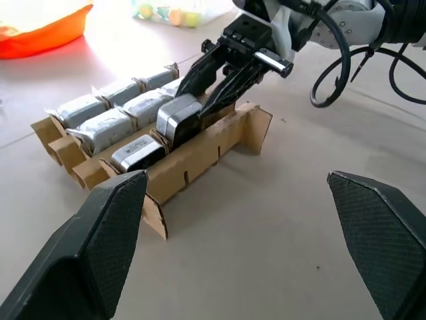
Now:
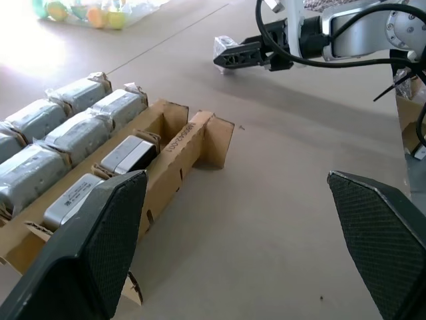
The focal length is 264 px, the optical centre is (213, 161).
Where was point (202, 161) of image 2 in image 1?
[242, 145]
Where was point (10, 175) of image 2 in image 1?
[96, 126]
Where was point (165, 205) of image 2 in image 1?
[202, 173]
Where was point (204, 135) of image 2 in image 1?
[246, 122]
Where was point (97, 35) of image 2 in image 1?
[175, 32]
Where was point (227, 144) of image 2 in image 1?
[265, 132]
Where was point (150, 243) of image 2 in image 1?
[185, 197]
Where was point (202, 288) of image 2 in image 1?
[216, 237]
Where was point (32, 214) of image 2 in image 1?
[105, 156]
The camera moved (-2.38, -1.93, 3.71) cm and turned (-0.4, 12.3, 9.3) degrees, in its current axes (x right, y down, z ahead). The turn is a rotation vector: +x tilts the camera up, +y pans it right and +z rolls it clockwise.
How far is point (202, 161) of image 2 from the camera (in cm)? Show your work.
Match in image 1: (242, 145)
Lens distortion: small
With the camera's turn undone = (242, 145) rotated by (0.4, -12.3, -9.3) degrees = (182, 143)
Shift in x = 182 - 202 = -20 px
Pixels from centre = 182 - 213 = -31 px
Depth = (focal length * move right - pixels from centre * move ahead) / shift = (264 * (-2.38) - (-31) * 3.71) / (-20) = (-628.32 - (-115.01)) / (-20) = -513.31 / (-20) = 25.7 cm
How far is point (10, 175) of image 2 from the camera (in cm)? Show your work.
Match in image 1: (96, 126)
Lens distortion: small
With the camera's turn undone = (96, 126) rotated by (0.4, -12.3, -9.3) degrees = (15, 146)
Shift in y = 146 - 175 = -29 px
Pixels from centre = 146 - 161 = -15 px
Depth = (focal length * move down - pixels from centre * move ahead) / shift = (264 * (-1.93) - (-15) * 3.71) / (-29) = (-509.52 - (-55.65)) / (-29) = -453.87 / (-29) = 15.7 cm
